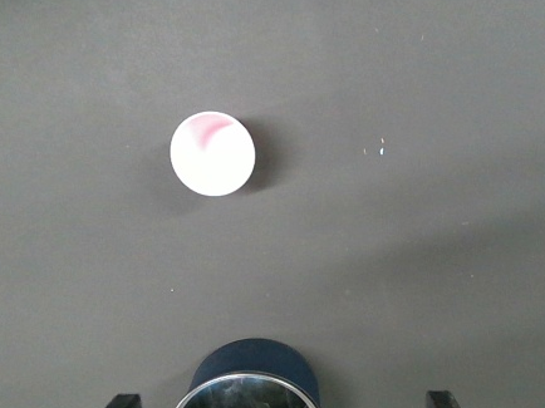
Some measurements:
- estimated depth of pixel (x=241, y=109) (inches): 20.6
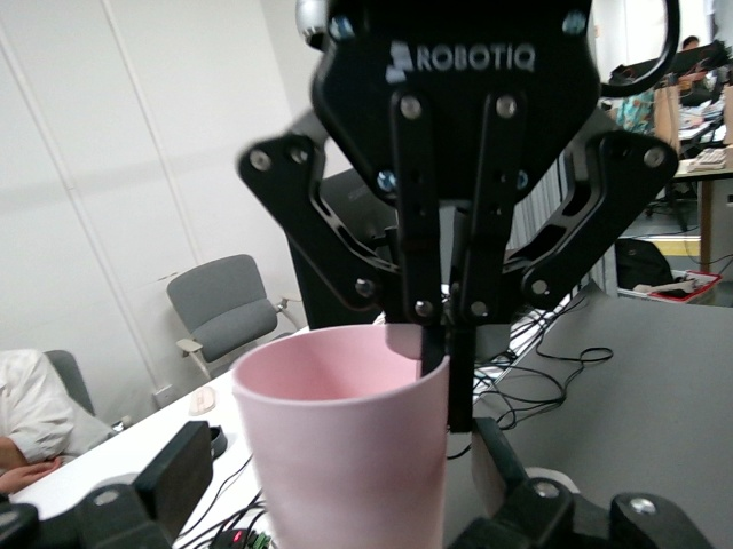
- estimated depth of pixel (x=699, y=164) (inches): 83.8
